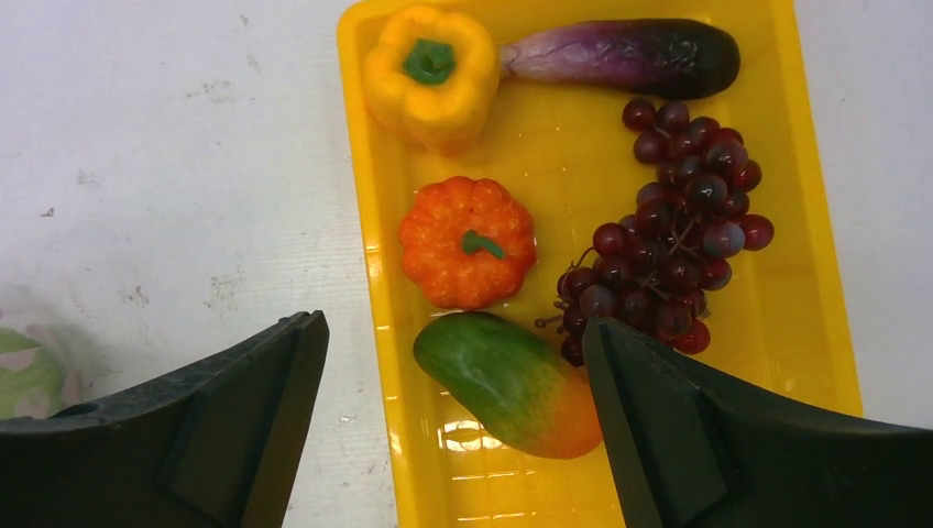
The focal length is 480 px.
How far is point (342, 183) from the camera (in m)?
0.334
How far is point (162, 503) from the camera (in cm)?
6.8
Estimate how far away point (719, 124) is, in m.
0.287
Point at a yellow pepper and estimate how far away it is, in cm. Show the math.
Location: (432, 66)
Opposite edges: (368, 53), (492, 98)
Apparent span = sqrt((492 - 368)^2 + (98 - 53)^2) = 132 px
True span ≈ 7.0 cm
Depth = focal length * true span / apparent span = 480 * 7.0 / 132 = 25.5 cm
